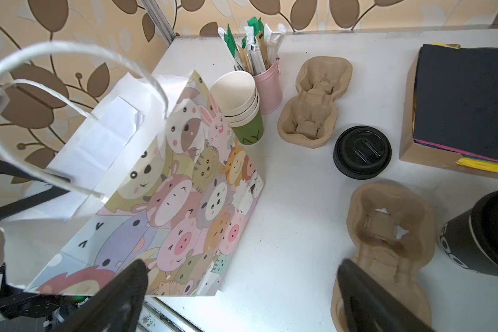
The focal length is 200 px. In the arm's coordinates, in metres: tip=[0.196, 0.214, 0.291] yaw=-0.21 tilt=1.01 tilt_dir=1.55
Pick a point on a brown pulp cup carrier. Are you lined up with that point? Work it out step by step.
Brown pulp cup carrier: at (388, 211)
Spot straight below the gripper: (289, 275)
Error right in the picture ≈ 0.172 m
Error up in the picture ≈ 0.084 m
Picture right, in the arm's axes = (cos(yaw), sin(yaw)) = (cos(-0.21), sin(-0.21)) = (0.978, -0.208)
Picture up, in the arm's axes = (-sin(yaw), cos(yaw)) = (0.208, 0.978)
Move = error right · picture right + error up · picture up = 0.172 · (0.978, -0.208) + 0.084 · (0.208, 0.978) = (0.186, 0.046) m
Target = tip + move = (0.196, 0.214) + (0.186, 0.046) = (0.382, 0.260) m
Length of the move = √(0.186² + 0.046²) = 0.192 m
Lined up (within 0.02 m)? 0.192 ≥ 0.02, so no
